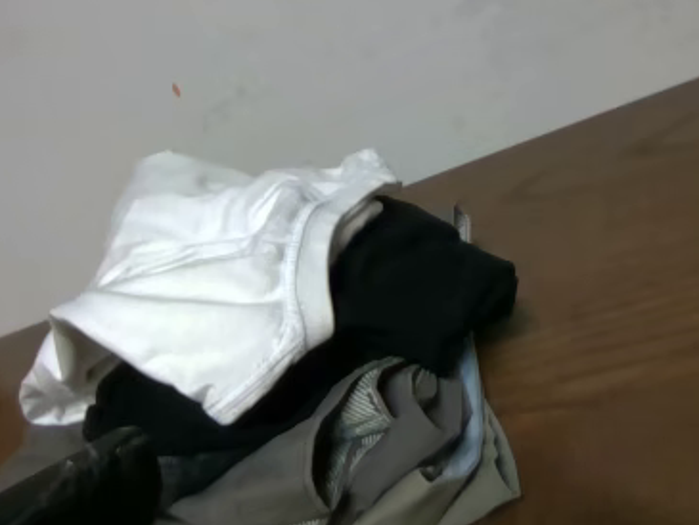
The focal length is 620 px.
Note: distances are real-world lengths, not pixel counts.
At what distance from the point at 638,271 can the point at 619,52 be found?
284 millimetres

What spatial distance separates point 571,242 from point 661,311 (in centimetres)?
10.4

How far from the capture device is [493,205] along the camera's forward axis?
517 mm

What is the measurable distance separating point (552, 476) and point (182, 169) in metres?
0.299

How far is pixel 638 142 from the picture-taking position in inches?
19.74

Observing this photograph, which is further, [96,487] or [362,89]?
[362,89]

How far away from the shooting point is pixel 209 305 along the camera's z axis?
0.287 meters

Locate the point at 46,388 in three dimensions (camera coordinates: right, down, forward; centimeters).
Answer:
(-15.6, 6.5, 35.7)

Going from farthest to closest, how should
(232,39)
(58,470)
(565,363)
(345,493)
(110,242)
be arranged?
(232,39) → (110,242) → (565,363) → (345,493) → (58,470)

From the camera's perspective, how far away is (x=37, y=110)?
619 mm

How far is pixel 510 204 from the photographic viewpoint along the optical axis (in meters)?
0.509

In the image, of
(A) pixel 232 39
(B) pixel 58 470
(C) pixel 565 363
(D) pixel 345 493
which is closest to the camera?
(B) pixel 58 470

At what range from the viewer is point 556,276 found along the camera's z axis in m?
0.401

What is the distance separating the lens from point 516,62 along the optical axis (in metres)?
0.563

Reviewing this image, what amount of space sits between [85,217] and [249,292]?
43.8 cm

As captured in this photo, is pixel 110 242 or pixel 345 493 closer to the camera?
pixel 345 493

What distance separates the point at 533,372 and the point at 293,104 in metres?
0.366

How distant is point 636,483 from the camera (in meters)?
0.259

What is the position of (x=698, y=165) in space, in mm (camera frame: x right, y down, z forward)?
(263, -73, 433)

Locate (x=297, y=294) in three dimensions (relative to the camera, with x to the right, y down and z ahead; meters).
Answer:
(-0.022, 0.014, 0.294)

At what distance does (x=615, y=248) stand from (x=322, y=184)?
19.9 centimetres

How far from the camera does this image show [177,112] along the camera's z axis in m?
0.609
